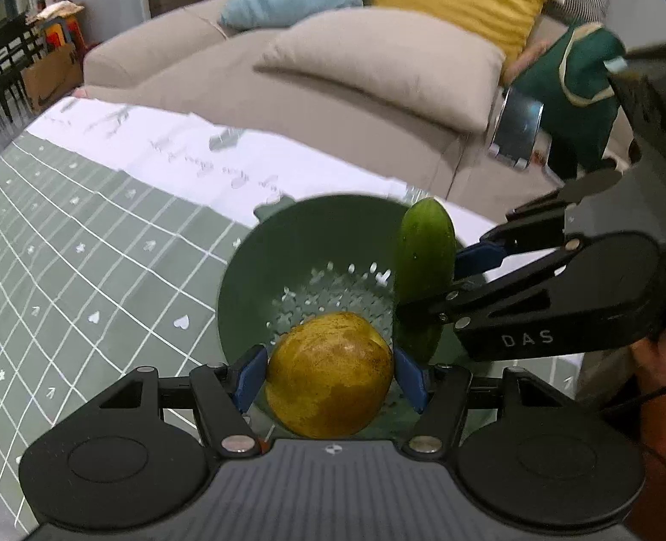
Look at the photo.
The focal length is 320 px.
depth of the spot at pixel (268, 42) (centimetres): 61.3
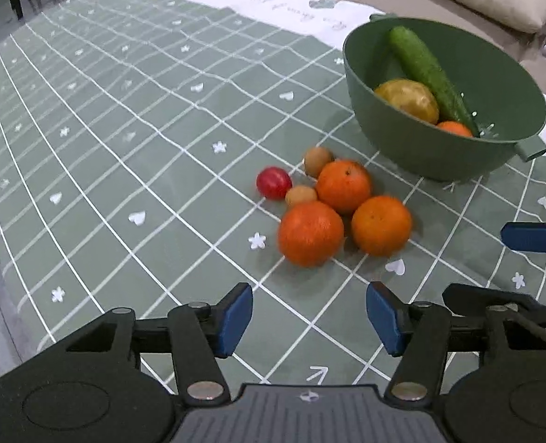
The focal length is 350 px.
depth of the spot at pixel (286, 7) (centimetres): 48.5
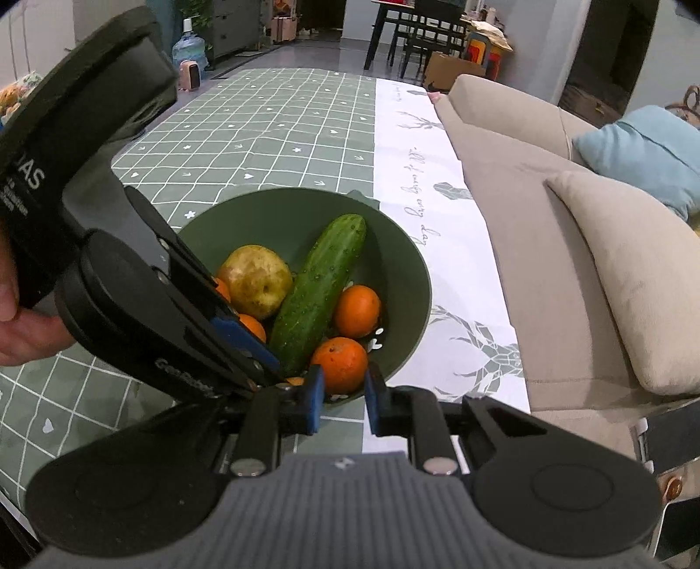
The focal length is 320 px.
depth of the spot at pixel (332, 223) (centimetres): 26.2
